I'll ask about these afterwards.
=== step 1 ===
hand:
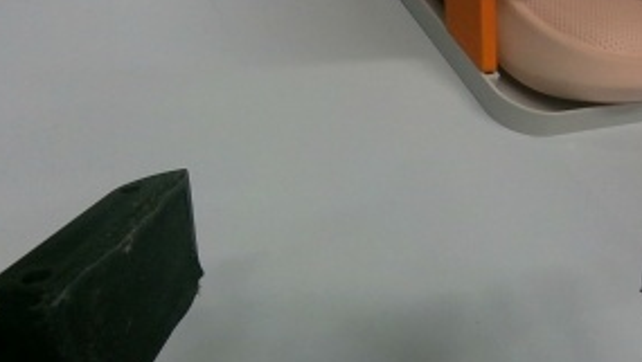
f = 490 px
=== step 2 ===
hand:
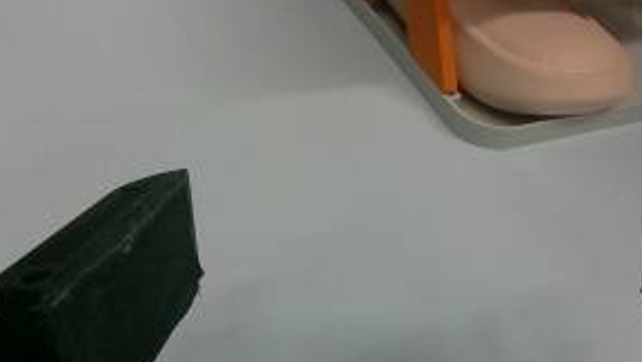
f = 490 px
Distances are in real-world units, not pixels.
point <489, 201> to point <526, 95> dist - 5.2cm
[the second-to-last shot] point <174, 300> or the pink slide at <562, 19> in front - point <174, 300>
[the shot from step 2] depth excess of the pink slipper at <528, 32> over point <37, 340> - 15.5cm
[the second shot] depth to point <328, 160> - 20.6cm
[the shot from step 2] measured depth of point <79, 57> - 25.7cm
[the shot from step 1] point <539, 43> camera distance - 18.9cm
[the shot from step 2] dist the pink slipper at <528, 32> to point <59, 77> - 22.0cm
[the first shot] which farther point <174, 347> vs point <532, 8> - point <532, 8>
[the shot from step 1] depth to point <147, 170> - 17.4cm
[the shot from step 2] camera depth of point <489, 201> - 19.1cm
